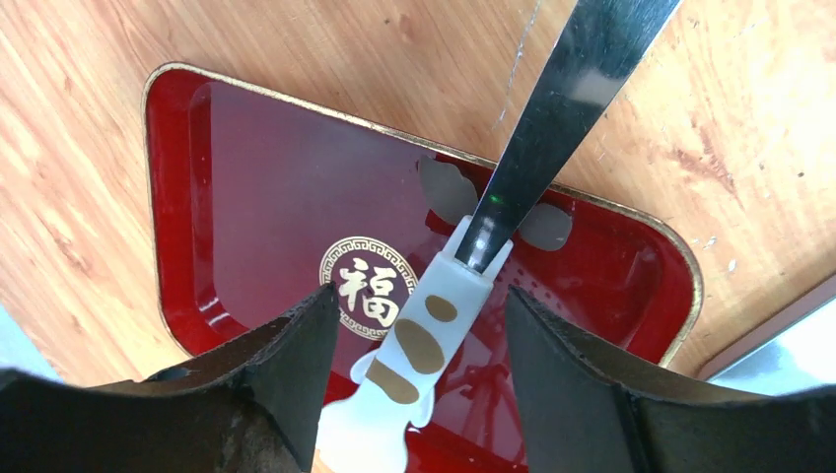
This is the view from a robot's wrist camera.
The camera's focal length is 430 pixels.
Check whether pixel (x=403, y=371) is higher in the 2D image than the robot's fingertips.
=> No.
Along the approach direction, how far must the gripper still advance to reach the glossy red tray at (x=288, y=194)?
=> The glossy red tray at (x=288, y=194): 6.4 centimeters.
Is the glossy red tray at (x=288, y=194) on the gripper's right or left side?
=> The glossy red tray at (x=288, y=194)? left.
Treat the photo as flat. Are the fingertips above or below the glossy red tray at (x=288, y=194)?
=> In the photo, the fingertips are below the glossy red tray at (x=288, y=194).
